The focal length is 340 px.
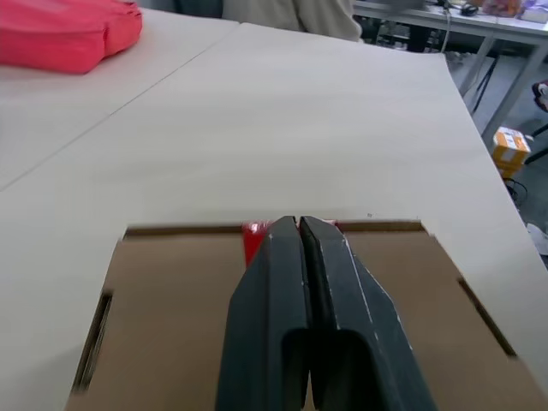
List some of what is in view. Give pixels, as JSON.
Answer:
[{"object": "tape", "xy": [253, 241]}]

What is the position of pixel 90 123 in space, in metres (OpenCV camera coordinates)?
(-0.197, -0.091, 0.365)

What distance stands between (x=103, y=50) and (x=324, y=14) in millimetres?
674

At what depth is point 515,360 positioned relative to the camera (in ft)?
0.39

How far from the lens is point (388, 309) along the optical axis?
0.204ft

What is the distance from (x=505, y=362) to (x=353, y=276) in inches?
3.65

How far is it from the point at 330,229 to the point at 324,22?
101.1 cm

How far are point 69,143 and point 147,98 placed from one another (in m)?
0.12

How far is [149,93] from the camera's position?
0.43 metres

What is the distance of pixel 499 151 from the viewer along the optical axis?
119.4 cm

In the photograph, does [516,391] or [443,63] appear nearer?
[516,391]

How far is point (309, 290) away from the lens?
0.216ft

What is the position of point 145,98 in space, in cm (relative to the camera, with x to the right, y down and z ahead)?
(-15.9, -13.7, 42.2)

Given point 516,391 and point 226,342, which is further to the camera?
point 516,391

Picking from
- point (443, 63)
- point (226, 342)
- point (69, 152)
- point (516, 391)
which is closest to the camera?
point (226, 342)

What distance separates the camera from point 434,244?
167 mm

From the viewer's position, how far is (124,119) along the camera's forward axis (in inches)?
14.84

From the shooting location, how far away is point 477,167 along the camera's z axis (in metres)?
0.36
